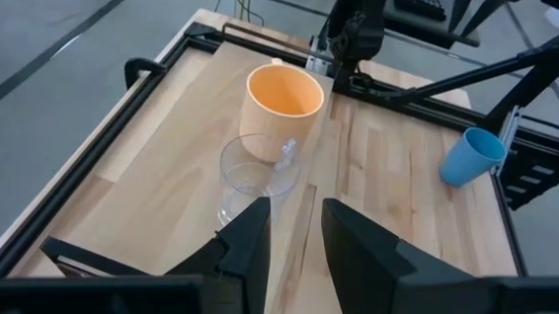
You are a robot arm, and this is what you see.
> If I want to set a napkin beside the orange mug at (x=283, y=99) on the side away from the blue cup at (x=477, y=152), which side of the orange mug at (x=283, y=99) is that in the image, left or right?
left
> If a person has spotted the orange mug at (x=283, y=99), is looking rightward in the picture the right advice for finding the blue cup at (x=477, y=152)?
yes
